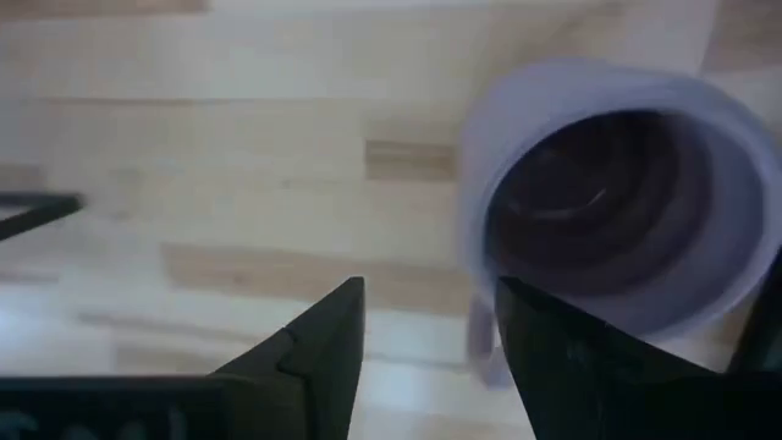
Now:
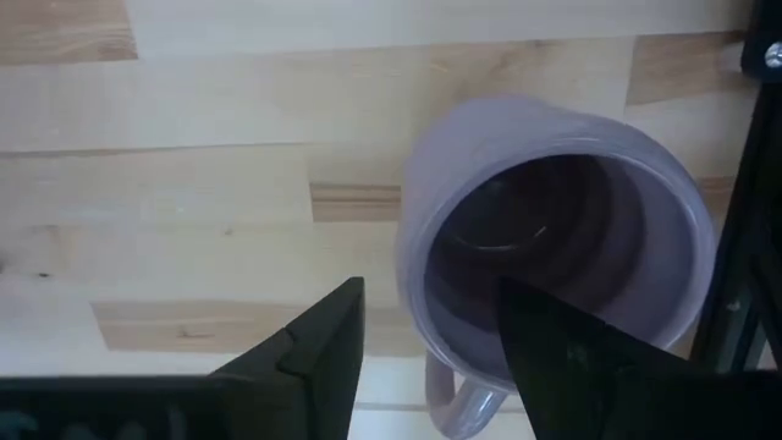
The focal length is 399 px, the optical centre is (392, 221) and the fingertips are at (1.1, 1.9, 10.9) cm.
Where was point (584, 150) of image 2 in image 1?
[652, 108]
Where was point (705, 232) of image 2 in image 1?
[777, 198]
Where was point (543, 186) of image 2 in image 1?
[604, 150]
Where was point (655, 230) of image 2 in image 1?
[722, 195]
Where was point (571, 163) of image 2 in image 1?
[634, 120]
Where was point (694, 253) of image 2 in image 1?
[764, 221]
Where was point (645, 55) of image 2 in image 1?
[729, 14]
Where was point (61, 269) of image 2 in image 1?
[133, 211]
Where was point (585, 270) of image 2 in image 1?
[641, 238]
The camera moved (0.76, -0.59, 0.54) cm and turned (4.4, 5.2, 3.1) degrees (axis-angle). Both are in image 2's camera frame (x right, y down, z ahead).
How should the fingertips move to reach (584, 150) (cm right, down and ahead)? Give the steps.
Same point in image 1: (652, 108)
Lens distortion: small, but the parallax is too slight for a reliable depth
Depth: about 9.1 cm
Right of the camera = (x - centre x) * depth / focal length = (584 - 392) * 9.1 / 399 = 4.4 cm
Down from the camera = (y - centre y) * depth / focal length = (150 - 221) * 9.1 / 399 = -1.6 cm
From the fingertips = (right, down, depth) - fingertips = (4.4, -1.6, 9.1) - (1.1, 1.9, 10.9) = (3.3, -3.5, -1.8) cm
If I closed now, would that point be between the fingertips? no
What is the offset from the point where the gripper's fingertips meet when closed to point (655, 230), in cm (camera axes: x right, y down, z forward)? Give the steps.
Same point in image 1: (722, 195)
Lens distortion: small
Without the rotation = (722, 195) rotated by (-4.4, -5.2, -3.1) degrees = (663, 211)
Shift in y = 211 - 230 = -19 px
Pixels from centre = 211 - 221 = -10 px
Depth = (focal length * move down - pixels from centre * move ahead) / shift = (399 * (-0.59) - (-10) * 0.54) / (-19) = (-235.41 - (-5.4)) / (-19) = -230.01 / (-19) = 12.1 cm
Right of the camera = (x - centre x) * depth / focal length = (655 - 392) * 12.1 / 399 = 8.0 cm
Down from the camera = (y - centre y) * depth / focal length = (230 - 221) * 12.1 / 399 = 0.3 cm
From the fingertips = (right, down, depth) - fingertips = (8.0, 0.3, 12.1) - (1.1, 1.9, 10.9) = (6.9, -1.6, 1.2) cm
If I closed now, would that point be between the fingertips? no
